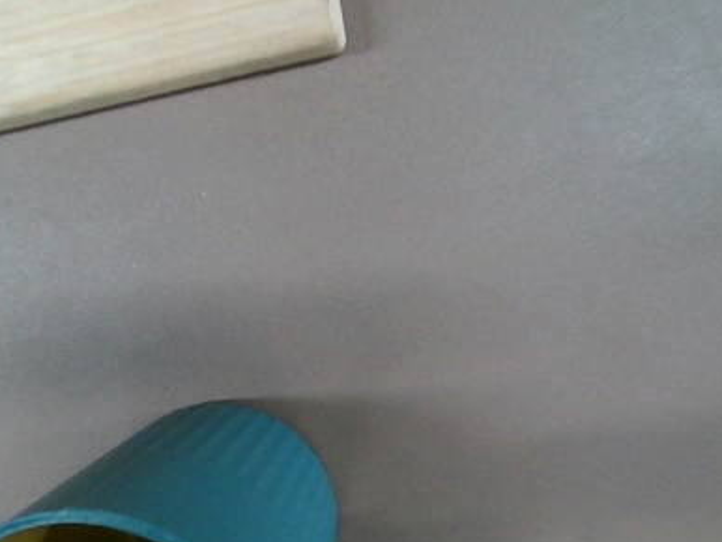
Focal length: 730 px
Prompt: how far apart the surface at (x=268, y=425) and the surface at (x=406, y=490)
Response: Somewhere around 49 millimeters.

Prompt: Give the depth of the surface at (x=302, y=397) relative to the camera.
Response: About 226 millimeters.

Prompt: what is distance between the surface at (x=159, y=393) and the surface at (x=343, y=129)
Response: My estimate is 102 millimeters.

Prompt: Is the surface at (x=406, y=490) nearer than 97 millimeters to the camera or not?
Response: No.

